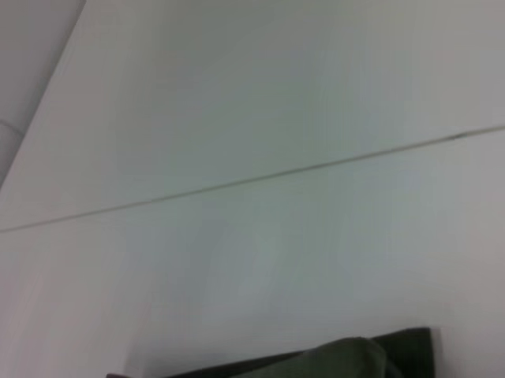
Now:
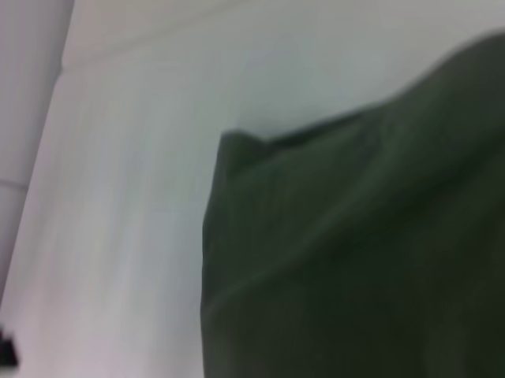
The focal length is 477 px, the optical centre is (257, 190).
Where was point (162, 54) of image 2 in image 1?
[91, 241]
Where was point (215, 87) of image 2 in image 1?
[143, 284]
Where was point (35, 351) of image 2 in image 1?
out of view
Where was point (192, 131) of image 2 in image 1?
[111, 329]
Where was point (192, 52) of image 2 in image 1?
[123, 243]
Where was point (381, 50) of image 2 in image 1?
[307, 274]
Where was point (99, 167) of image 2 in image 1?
[1, 355]
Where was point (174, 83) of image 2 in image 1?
[100, 273]
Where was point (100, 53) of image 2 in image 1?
[26, 229]
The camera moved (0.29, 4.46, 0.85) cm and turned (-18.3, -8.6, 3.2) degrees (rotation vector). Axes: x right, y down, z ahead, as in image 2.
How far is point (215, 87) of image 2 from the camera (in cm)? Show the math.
Match in image 1: (143, 284)
Lens distortion: small
Corrected for the turn = (143, 284) rotated by (18.3, 8.6, -3.2) degrees = (219, 134)
Parallax in y = 134 - 87 = 47 px
Pixels from centre = 134 - 190 = -56 px
Depth = (focal length * move down - pixels from centre * move ahead) / parallax = (477 * 4.46 - (-56) * 0.85) / 47 = (2127.42 - (-47.6)) / 47 = 2175.02 / 47 = 46.3 cm
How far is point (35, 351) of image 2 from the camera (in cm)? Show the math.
Match in image 1: out of view, so can't triangulate
Depth by eye: about 63.7 cm
